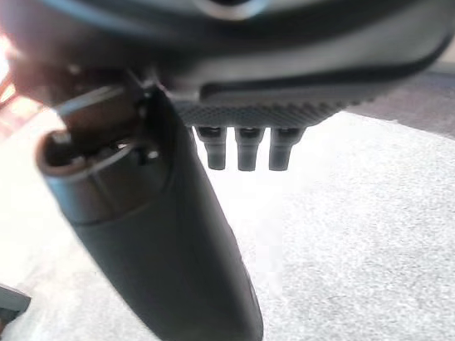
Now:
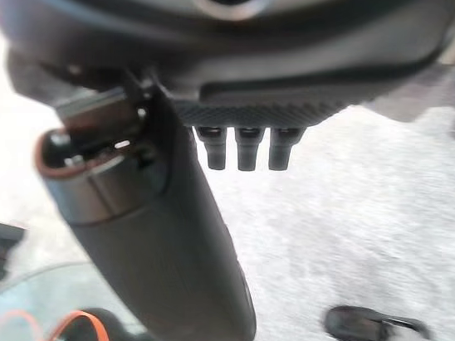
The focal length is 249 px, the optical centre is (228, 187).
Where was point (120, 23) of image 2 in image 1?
on the gripper
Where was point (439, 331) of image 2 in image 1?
out of view
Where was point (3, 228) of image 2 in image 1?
[2, 293]
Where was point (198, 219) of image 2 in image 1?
on the gripper
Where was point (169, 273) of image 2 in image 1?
on the gripper
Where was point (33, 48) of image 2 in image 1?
on the gripper
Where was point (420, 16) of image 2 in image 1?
on the gripper
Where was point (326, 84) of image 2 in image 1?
on the gripper
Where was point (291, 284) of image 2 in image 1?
out of view
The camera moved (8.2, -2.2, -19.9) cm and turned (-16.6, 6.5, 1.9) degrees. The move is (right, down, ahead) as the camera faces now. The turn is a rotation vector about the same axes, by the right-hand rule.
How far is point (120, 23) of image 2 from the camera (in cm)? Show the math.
Match in image 1: it moves with the camera, so can't triangulate
Depth ≈ 4.2 cm
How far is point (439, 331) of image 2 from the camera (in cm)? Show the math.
Match in image 1: out of view, so can't triangulate
Depth ≈ 48.3 cm
